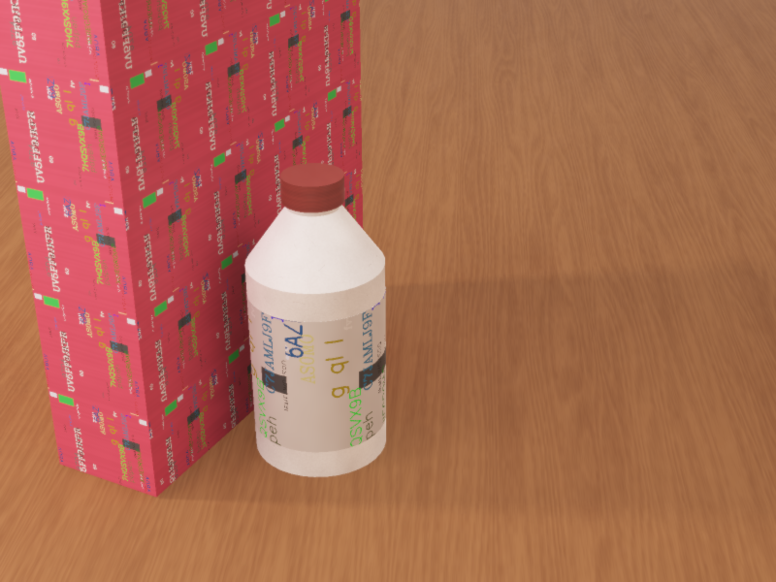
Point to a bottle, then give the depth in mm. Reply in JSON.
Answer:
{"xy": [317, 331], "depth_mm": 565}

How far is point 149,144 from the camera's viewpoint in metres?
0.525

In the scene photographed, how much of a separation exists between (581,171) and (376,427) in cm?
42.3

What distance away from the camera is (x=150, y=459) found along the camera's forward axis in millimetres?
578

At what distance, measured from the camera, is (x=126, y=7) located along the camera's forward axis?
49.2 centimetres

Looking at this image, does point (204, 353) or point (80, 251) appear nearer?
point (80, 251)

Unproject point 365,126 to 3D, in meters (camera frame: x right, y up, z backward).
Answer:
(-0.020, 0.144, -1.060)

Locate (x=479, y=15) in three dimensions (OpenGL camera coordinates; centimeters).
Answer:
(10.6, 31.8, -139.3)

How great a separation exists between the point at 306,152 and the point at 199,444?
0.165 m

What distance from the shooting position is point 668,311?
0.756m

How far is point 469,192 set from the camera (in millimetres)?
927

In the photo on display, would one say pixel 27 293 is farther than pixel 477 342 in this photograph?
Yes

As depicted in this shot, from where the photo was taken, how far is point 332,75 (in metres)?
0.657

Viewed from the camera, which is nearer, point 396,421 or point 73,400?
point 73,400

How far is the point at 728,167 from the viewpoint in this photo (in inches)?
38.23

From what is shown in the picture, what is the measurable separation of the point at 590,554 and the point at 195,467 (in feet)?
0.662

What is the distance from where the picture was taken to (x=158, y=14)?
511 mm

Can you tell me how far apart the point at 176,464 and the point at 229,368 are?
58 mm
